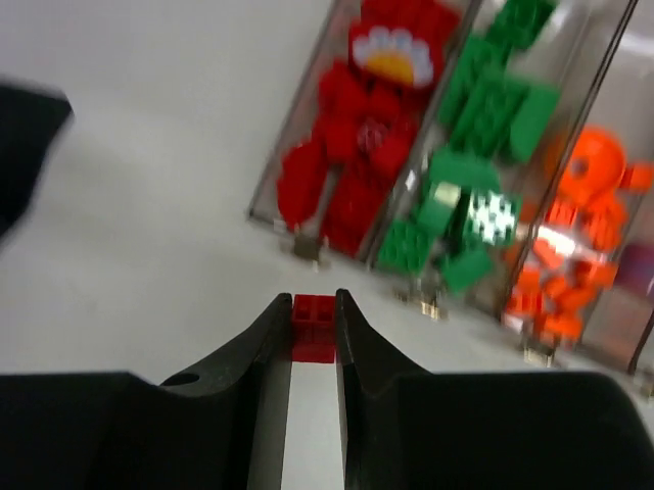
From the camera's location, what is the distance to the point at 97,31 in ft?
1.04

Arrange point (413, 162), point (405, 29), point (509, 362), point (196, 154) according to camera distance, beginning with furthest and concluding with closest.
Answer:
point (196, 154) → point (509, 362) → point (405, 29) → point (413, 162)

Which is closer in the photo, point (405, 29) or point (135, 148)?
point (405, 29)

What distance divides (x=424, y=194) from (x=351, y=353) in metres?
0.19

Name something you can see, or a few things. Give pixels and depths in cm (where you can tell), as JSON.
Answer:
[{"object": "red bin", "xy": [287, 128], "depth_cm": 30.3}, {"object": "tiny red brick", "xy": [314, 329]}]

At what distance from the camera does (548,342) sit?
0.904 feet

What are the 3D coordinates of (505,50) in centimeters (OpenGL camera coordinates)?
(12.0, 13.4, -27.1)

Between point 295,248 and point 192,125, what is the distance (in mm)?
135

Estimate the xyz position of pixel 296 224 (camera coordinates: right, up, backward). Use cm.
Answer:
(-2.2, 1.6, -27.2)

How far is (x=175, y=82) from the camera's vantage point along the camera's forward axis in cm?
31.1

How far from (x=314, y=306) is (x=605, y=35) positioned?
0.30 meters

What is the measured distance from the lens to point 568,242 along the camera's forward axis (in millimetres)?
281

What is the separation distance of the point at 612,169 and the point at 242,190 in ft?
0.84

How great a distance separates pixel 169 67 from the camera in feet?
1.02

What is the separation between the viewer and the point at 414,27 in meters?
0.27

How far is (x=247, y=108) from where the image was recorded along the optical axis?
306 mm

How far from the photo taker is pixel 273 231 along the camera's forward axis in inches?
12.09

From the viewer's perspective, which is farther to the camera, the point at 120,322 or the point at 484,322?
the point at 120,322
